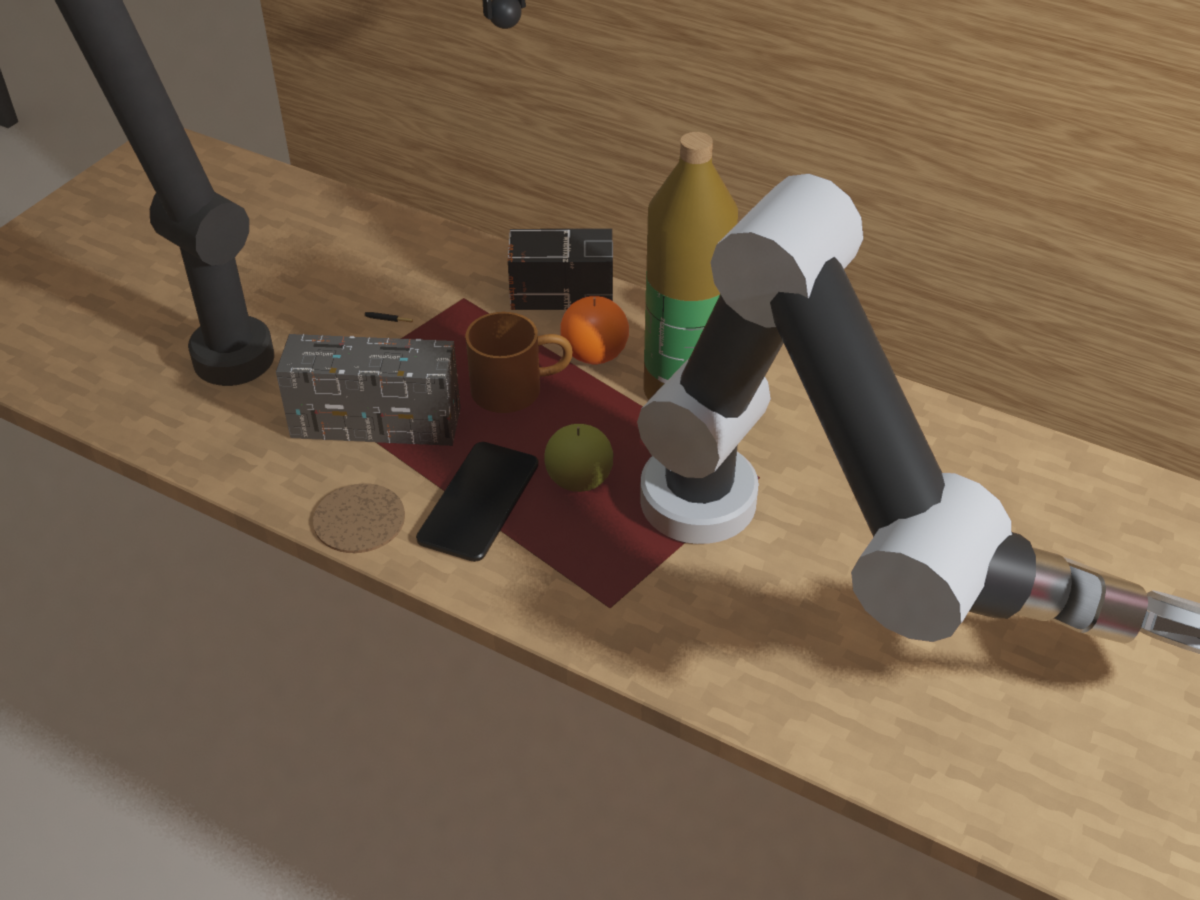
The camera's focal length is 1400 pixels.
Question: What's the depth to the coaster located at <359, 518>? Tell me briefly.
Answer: About 1.38 meters from the camera.

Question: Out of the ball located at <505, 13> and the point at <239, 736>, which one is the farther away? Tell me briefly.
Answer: It's the point at <239, 736>.

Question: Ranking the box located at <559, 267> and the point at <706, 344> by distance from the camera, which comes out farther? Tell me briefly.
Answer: The box located at <559, 267> is further away.

